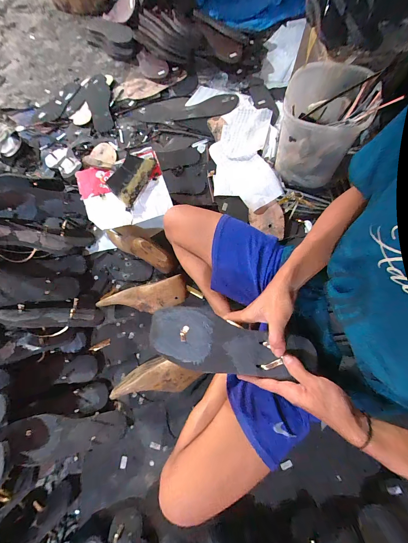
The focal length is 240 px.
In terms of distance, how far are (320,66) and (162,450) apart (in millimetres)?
990

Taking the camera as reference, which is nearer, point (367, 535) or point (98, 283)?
point (367, 535)

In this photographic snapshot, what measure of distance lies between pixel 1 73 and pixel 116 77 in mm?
499

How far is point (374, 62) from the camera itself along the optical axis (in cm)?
58.4

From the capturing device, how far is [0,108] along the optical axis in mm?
949

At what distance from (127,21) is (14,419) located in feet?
4.570

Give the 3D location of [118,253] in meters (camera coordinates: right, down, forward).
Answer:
(-0.252, -0.052, 0.709)

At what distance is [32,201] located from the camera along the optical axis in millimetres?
641

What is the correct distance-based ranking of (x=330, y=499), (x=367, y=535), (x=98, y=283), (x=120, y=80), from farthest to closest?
(x=120, y=80)
(x=98, y=283)
(x=330, y=499)
(x=367, y=535)

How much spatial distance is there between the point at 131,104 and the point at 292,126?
0.636 m

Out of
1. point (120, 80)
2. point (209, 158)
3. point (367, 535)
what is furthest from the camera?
point (120, 80)

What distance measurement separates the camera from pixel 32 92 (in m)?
0.968

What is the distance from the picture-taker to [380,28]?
0.614 meters

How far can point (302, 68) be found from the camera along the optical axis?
59.3 centimetres

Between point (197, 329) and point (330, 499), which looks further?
point (330, 499)

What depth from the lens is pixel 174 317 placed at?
0.412 meters

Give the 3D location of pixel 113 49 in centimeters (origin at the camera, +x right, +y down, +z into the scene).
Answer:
(-36.4, -89.4, 98.3)

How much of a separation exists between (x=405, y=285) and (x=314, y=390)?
0.179m

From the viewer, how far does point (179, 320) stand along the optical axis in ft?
1.345

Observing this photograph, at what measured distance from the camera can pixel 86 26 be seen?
1035 millimetres

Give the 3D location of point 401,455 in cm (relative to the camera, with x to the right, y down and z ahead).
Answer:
(23.8, 22.2, 29.1)

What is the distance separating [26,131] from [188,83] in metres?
0.618

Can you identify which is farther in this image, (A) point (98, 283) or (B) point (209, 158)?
(B) point (209, 158)
